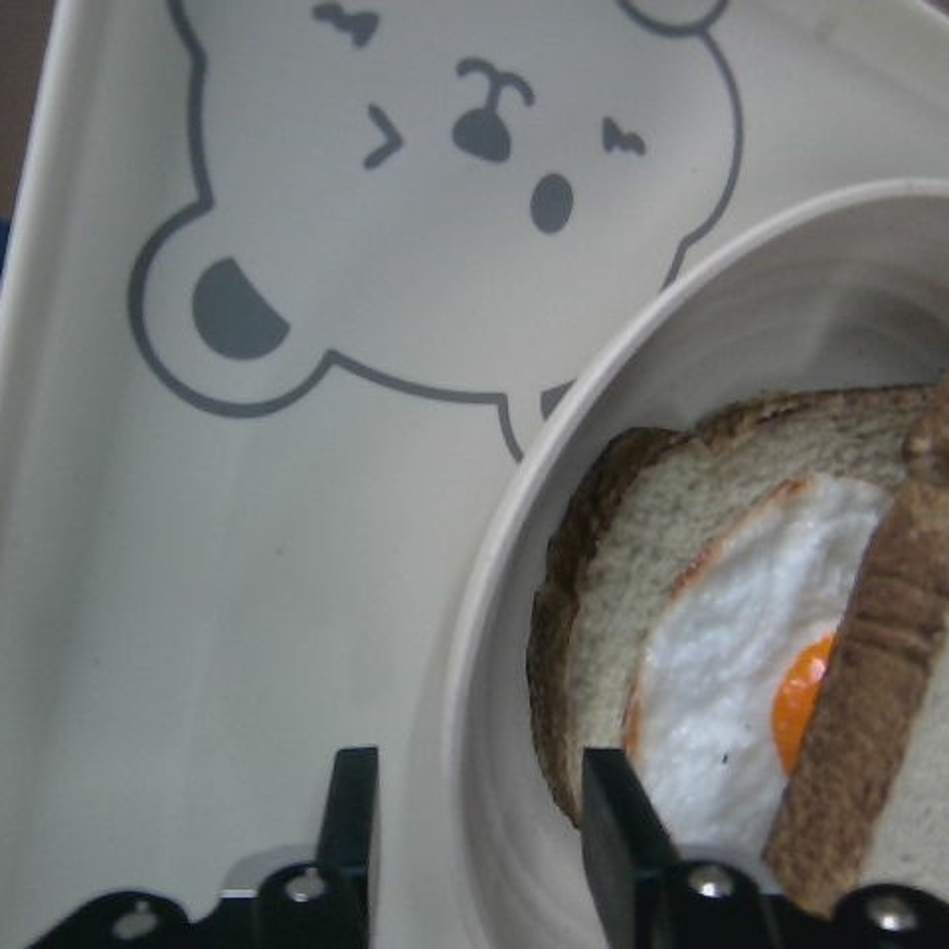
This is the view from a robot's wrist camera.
[INFO] L/R offset to the fried egg (centimetres): right: 5
[INFO] Aim at the fried egg image vertical direction: up
